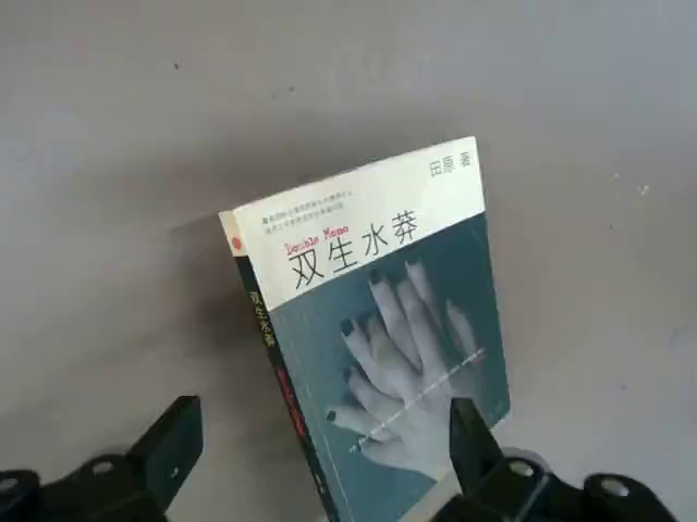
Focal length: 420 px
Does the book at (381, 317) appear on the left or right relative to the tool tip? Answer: Right
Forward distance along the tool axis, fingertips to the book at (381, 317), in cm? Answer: 8.8 cm
